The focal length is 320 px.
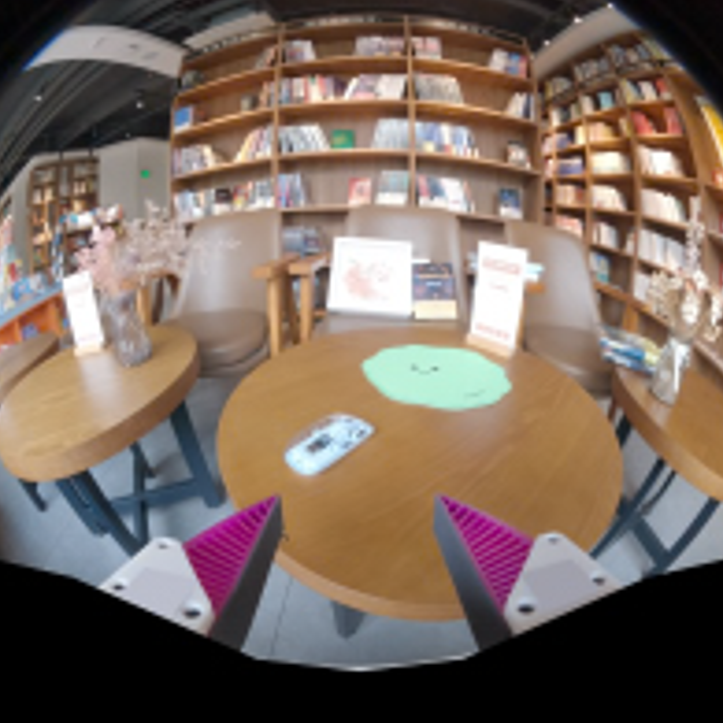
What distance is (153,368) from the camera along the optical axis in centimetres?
54.6

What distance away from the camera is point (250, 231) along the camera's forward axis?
121.2cm

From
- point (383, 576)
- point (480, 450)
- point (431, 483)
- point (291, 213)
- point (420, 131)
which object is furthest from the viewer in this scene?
point (291, 213)

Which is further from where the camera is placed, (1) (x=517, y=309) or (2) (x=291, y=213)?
(2) (x=291, y=213)

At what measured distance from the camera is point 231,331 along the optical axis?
99.8 centimetres

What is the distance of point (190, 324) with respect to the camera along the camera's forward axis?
3.561ft

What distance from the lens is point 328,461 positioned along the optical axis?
33.9 cm

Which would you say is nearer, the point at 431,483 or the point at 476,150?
the point at 431,483

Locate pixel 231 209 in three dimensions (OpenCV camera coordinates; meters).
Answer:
(-0.947, -1.129, 2.065)

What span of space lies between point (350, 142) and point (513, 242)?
4.668ft

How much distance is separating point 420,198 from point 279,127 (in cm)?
105.4

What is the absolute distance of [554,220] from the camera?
316.5 centimetres

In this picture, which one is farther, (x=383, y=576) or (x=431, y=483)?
(x=431, y=483)

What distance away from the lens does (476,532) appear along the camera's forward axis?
0.363 ft

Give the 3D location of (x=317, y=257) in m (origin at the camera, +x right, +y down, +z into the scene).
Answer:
(-0.154, -0.362, 1.084)

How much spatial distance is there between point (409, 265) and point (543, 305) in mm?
563

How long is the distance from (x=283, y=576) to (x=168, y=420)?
91.1 centimetres

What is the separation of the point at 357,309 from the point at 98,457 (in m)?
0.93

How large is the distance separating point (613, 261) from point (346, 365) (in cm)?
327.8

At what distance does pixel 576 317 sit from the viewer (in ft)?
3.72

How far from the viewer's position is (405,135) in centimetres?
166.3

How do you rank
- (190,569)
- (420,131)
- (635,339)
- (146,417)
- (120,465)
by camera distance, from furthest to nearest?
(420,131)
(120,465)
(635,339)
(146,417)
(190,569)

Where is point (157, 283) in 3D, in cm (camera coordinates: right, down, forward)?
(-95.2, -37.7, 127.1)
